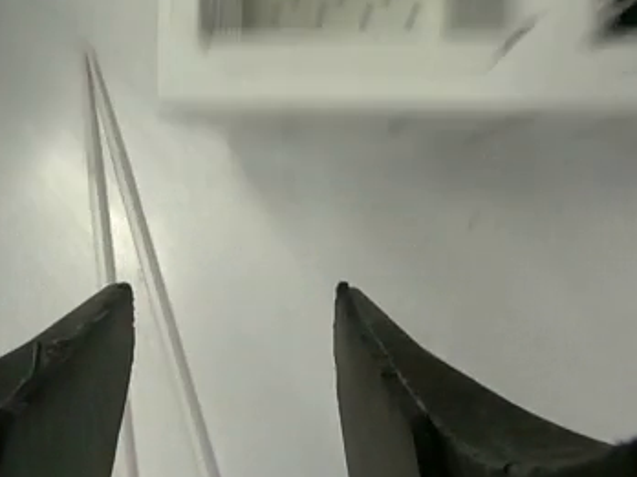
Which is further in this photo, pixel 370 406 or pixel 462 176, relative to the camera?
pixel 462 176

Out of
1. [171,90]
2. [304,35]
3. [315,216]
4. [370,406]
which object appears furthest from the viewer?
[315,216]

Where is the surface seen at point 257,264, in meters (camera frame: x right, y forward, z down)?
(-0.026, 0.303, 0.011)

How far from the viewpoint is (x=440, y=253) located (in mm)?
302

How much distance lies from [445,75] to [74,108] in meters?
0.186

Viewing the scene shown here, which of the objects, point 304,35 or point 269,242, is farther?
point 269,242

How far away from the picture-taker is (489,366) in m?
0.307

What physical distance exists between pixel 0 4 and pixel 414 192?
0.192 meters

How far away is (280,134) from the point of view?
0.297 metres

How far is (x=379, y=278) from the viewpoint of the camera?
30.3 centimetres

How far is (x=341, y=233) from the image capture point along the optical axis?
0.988 ft

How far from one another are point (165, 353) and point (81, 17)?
0.147m

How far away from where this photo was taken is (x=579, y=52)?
165 millimetres

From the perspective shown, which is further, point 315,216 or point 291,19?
point 315,216

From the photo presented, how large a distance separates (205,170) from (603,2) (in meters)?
0.176

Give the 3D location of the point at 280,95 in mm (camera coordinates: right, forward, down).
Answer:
(-9, 167, -33)

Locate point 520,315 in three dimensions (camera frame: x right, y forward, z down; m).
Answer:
(0.082, 0.304, 0.031)

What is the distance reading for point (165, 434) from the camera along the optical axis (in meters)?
0.311

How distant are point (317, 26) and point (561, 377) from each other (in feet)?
0.571

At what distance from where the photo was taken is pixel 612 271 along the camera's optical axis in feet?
0.991

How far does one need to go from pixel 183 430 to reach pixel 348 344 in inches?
8.29

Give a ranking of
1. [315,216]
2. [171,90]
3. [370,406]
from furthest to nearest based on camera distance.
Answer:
[315,216] → [171,90] → [370,406]

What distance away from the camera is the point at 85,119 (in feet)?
0.972
